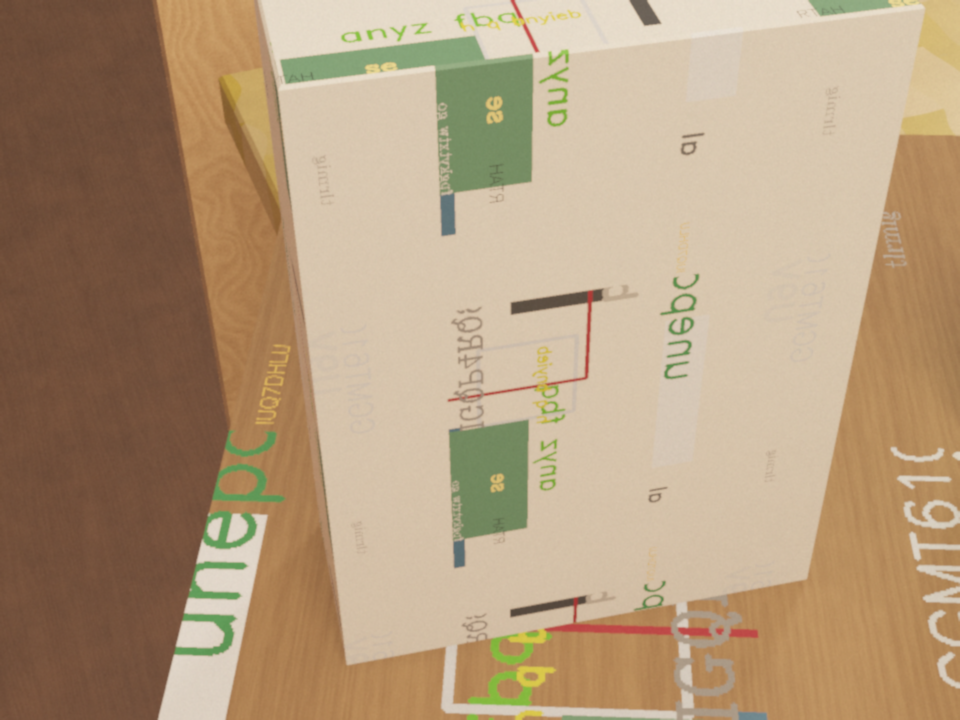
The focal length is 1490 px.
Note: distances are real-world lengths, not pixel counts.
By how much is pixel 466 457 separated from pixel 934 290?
264mm

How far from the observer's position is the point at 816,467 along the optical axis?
448 mm

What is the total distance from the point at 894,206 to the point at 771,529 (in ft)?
0.74

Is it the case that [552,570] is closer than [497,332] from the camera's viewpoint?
No

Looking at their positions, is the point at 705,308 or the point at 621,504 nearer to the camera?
the point at 705,308

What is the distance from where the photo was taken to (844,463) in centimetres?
52.4

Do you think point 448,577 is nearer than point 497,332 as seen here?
No

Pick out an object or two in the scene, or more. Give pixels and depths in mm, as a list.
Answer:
- box (574, 292): 381 mm

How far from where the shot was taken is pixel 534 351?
1.285 ft

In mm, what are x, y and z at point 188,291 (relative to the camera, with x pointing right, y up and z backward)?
(-390, 92, -2000)

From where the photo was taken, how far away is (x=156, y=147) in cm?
225.6

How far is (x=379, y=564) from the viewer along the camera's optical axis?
1.424 feet

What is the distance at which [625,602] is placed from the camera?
1.548ft

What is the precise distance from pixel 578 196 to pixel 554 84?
0.03 metres

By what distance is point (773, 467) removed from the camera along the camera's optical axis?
444 millimetres

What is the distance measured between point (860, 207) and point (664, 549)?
0.425 ft

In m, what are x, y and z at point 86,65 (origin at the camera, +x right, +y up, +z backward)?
(-0.641, 0.480, -2.434)

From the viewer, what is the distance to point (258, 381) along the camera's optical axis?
0.56m
